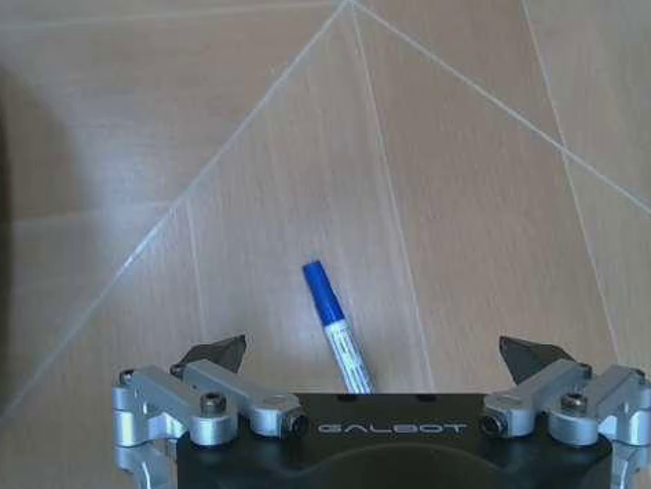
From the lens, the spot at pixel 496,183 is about 38.5 cm away.
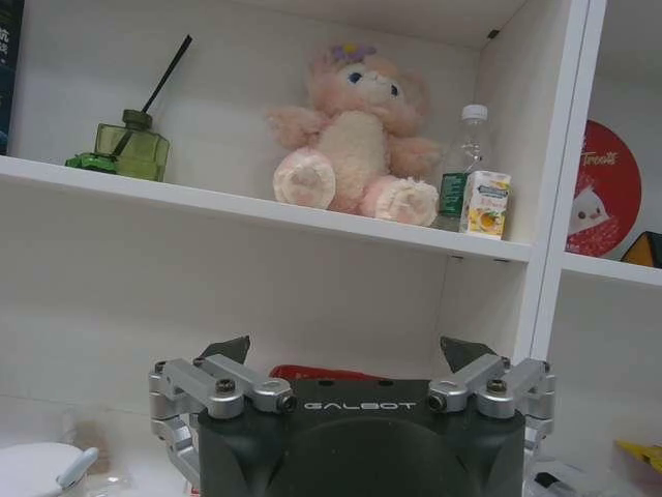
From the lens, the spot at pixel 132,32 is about 58.0 cm away.
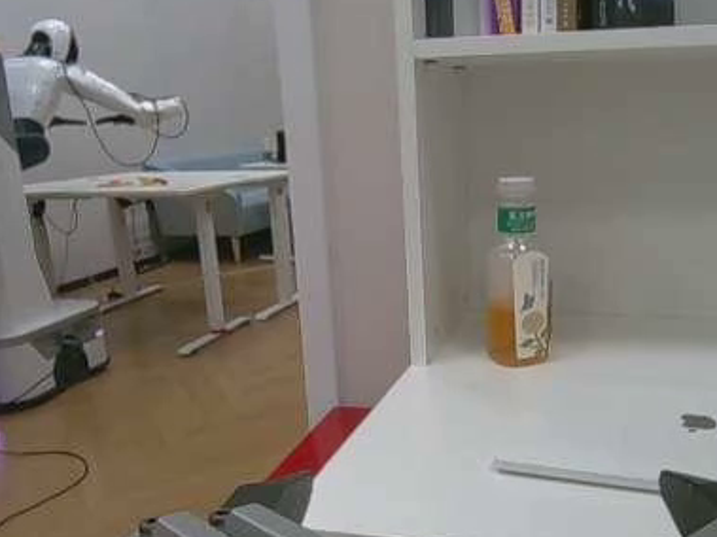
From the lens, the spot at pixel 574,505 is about 47.1 cm away.
